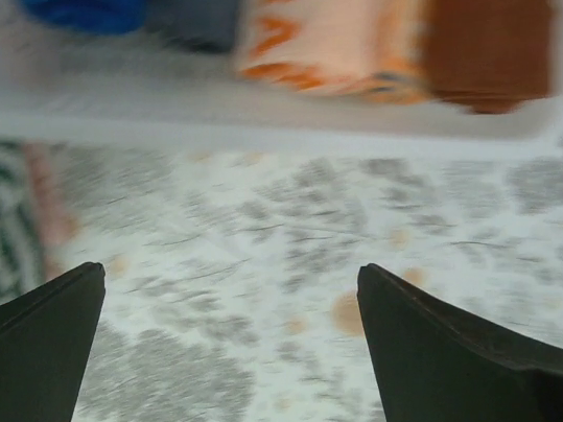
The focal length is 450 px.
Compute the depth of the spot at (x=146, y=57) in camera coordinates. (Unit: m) Approx. 0.300 metres
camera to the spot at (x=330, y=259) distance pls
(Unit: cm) Approx. 36.1 centimetres
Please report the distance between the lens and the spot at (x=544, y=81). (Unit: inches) Approx. 10.3 inches
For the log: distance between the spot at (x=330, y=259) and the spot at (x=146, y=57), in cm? Approx. 20.3 centimetres
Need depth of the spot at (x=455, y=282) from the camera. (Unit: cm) Approx. 39.9 centimetres
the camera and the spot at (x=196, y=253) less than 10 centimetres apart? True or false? False
